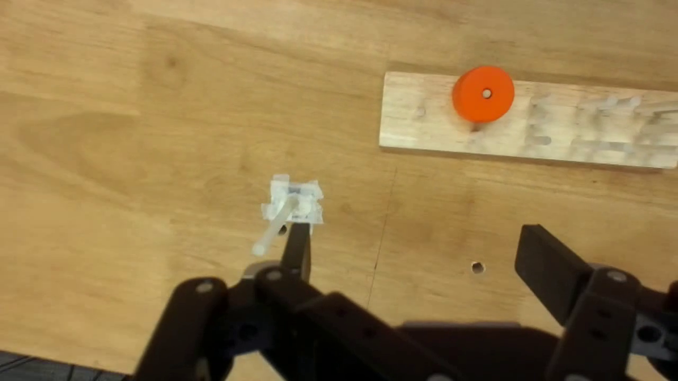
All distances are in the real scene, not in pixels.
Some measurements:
Q: I'm wondering how far point (x=338, y=77) is from point (x=12, y=144).
A: ~26.0 centimeters
Q: Estimate how far point (x=195, y=204) lies from point (x=298, y=62) in the physical scene.
A: ~13.6 centimeters
Q: How far into the scene is point (x=588, y=237), counting from the camera?
A: ~30.1 centimeters
Q: Depth check: is point (x=338, y=77) in front of point (x=539, y=276) from the camera's point of view?
A: no
Q: Compute the depth of point (x=195, y=204) in camera coordinates.
A: ~30.7 centimeters
